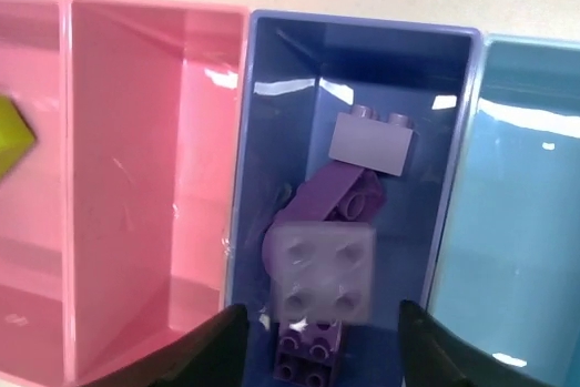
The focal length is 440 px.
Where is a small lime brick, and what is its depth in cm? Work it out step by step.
Location: (7, 135)
Edge pixels: (8, 99), (8, 171)
Apparent size = 171 - 99 = 72 px
Real size ~ 4.2 cm
Depth = focal length * real size / apparent size = 440 * 4.2 / 72 = 25.7 cm
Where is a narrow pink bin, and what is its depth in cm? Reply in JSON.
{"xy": [105, 228], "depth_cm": 19.8}
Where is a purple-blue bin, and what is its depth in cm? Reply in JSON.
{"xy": [315, 65], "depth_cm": 19.3}
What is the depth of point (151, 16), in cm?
16.5
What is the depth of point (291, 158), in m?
0.194
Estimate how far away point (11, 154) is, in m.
0.253
